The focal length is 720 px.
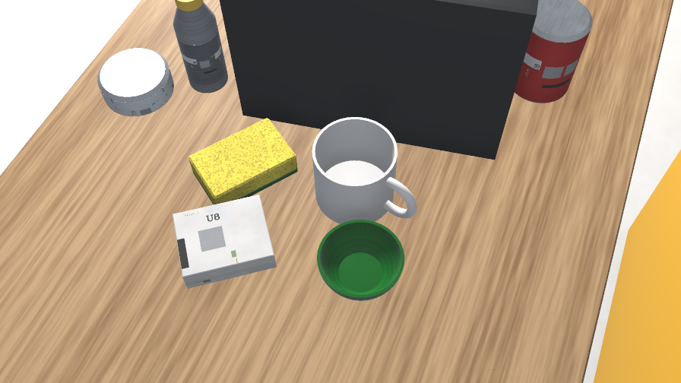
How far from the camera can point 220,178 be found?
2.527ft

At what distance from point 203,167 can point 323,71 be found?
0.546 feet

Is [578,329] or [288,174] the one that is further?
[288,174]

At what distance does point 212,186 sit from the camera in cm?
76.5

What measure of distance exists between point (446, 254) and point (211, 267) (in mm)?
242

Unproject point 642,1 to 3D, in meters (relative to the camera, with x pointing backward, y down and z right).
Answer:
(-0.951, -0.252, 0.401)

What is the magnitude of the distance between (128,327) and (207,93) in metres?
0.307

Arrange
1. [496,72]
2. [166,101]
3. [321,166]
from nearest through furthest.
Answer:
[496,72] < [321,166] < [166,101]

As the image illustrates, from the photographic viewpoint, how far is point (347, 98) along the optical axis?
78.5 cm

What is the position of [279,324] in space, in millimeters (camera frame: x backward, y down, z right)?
(-712, 132, -61)

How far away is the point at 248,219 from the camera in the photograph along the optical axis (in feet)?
2.447

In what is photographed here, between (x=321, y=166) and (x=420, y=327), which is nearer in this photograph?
(x=420, y=327)

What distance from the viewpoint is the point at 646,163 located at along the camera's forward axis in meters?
1.804

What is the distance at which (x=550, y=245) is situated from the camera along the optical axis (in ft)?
2.477

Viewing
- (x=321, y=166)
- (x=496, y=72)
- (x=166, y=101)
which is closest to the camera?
(x=496, y=72)

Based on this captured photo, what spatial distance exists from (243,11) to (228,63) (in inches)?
7.75

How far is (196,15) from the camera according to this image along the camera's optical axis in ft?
2.570

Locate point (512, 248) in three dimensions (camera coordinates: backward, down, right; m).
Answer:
(-0.754, 0.060, 0.181)

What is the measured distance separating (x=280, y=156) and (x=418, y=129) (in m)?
0.157

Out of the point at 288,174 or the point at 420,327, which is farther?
the point at 288,174

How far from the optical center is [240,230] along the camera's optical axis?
2.425ft

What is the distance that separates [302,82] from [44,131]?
319 millimetres

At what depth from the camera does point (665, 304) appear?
1.152 m
